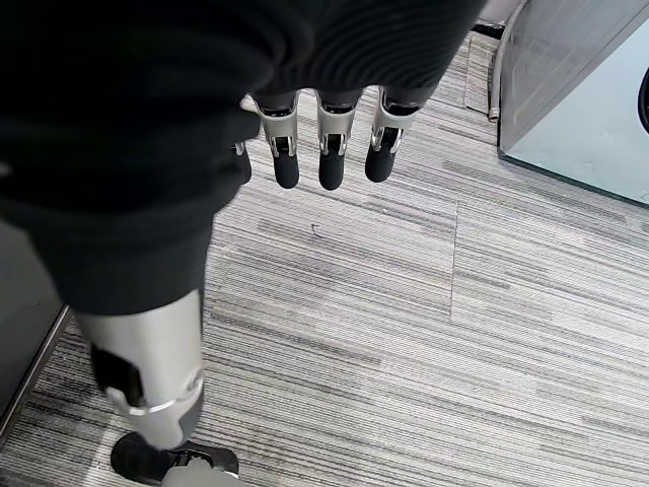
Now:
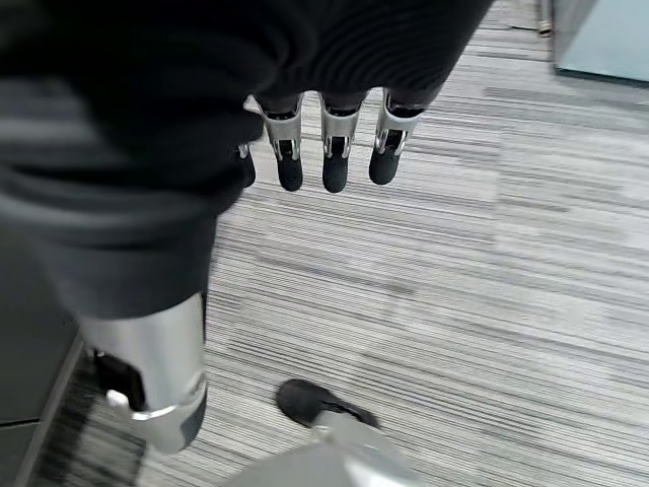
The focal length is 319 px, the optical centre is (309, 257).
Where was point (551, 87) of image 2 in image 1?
[496, 170]
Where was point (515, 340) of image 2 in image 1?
[467, 413]
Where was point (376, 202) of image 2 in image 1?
[345, 261]
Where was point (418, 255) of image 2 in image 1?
[383, 321]
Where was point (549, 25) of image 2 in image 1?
[497, 113]
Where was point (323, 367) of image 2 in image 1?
[283, 451]
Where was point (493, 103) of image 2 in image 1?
[450, 177]
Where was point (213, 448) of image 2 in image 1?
out of view
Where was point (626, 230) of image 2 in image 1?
[551, 310]
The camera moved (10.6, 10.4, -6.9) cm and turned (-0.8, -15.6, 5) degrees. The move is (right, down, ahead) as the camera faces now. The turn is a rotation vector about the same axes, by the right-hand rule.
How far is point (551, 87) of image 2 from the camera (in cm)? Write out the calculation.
Match in image 1: (496, 170)
Lens distortion: small
Without the rotation = (496, 170) rotated by (0.8, 15.6, -5) degrees = (629, 120)
Shift in x = 629 - 551 = 78 px
Pixels from centre = 629 - 309 = 320 px
Depth = (focal length * move right - pixels from centre * move ahead) / shift = (319 * 10.6 - 320 * (-6.9)) / 78 = (3381.4 - (-2208)) / 78 = 5589.4 / 78 = 71.7 cm
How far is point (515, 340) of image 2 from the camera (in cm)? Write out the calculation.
Match in image 1: (467, 413)
Lens distortion: small
Without the rotation = (467, 413) rotated by (0.8, 15.6, -5) degrees = (611, 418)
Shift in x = 611 - 515 = 96 px
Pixels from centre = 611 - 309 = 302 px
Depth = (focal length * move right - pixels from centre * move ahead) / shift = (319 * 10.6 - 302 * (-6.9)) / 96 = (3381.4 - (-2083.8)) / 96 = 5465.2 / 96 = 56.9 cm
